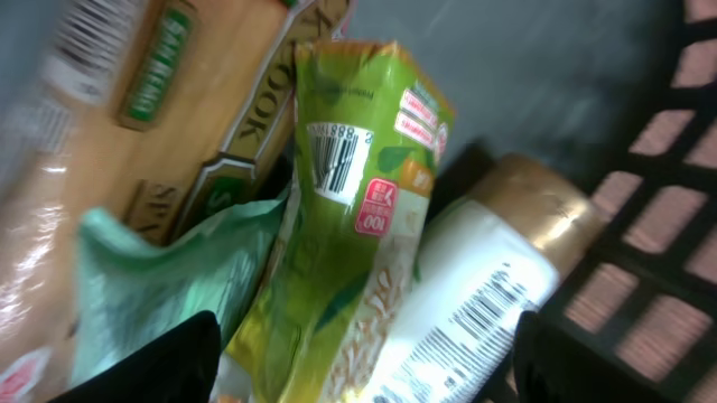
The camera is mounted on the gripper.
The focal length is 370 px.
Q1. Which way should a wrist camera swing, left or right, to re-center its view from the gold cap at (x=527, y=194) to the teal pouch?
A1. left

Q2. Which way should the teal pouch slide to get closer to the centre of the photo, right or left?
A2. right

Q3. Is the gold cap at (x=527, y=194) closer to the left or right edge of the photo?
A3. right

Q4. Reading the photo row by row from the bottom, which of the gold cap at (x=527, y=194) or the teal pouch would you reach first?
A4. the teal pouch

